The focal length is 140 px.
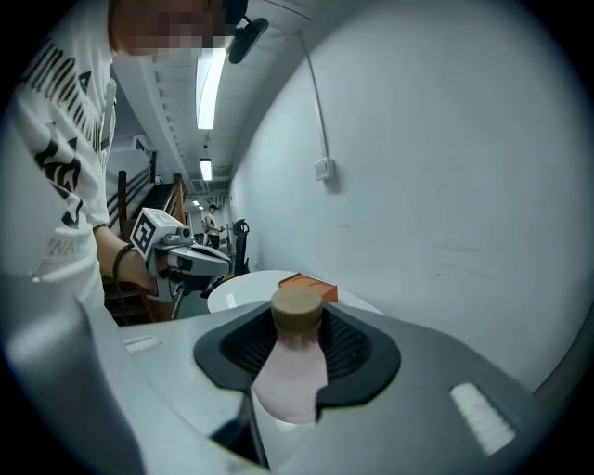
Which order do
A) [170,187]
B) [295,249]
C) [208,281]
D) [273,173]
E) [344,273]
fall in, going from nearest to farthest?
[208,281]
[344,273]
[295,249]
[273,173]
[170,187]

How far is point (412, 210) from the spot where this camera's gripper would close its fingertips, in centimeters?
46.4

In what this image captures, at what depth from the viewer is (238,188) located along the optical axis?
2.569m

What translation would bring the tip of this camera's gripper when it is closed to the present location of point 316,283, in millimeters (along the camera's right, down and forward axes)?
(93, 175, 531)

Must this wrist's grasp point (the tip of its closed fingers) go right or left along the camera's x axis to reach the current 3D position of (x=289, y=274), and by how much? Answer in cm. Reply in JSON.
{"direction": "left", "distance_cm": 5.4}

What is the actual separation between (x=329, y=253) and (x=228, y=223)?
408.5cm

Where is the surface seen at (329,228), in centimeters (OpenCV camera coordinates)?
(16.2, -3.3, 69.3)

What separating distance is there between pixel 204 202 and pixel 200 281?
16.272 ft

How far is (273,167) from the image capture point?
1124mm

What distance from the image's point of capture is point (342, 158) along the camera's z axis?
54.6cm

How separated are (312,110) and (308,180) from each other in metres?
0.403

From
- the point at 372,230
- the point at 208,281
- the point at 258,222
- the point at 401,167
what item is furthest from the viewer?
the point at 258,222

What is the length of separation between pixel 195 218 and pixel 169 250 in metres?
5.055

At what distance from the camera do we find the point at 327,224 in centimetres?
70.2

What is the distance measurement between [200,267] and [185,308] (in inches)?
95.50

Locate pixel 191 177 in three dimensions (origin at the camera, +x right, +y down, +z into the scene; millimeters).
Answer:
(-2917, -1587, 3150)

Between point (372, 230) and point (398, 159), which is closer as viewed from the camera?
point (398, 159)

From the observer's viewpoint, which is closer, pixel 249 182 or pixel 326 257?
pixel 326 257

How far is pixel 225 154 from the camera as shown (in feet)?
8.508

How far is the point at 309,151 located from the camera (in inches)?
28.11

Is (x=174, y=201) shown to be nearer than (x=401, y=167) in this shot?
No

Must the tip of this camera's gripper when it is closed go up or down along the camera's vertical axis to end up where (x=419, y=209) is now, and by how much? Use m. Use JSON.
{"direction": "up", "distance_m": 0.132}

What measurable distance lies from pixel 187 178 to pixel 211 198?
117.9 centimetres

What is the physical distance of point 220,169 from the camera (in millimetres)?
3290

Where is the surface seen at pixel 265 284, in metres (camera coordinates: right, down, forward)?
(-0.198, 0.306, 0.832)

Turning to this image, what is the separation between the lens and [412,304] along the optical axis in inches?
14.99

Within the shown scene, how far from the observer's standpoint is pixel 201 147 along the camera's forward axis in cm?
210.7
